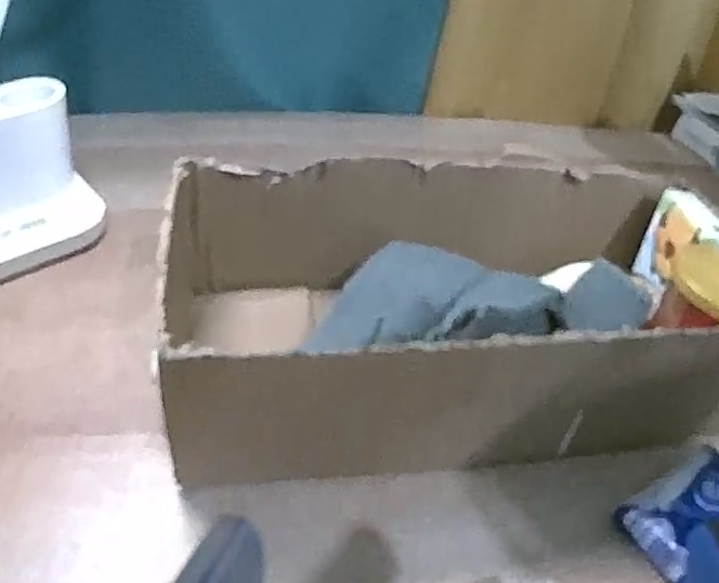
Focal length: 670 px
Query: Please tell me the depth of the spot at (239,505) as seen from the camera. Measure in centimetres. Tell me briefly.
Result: Somewhere near 22.0 centimeters.
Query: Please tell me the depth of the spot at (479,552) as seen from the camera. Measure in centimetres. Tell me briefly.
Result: Somewhere near 21.1 centimeters.
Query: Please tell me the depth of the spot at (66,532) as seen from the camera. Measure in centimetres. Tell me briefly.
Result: Somewhere near 20.3 centimeters.
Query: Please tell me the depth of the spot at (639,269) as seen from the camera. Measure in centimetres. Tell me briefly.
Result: Somewhere near 32.4 centimeters.
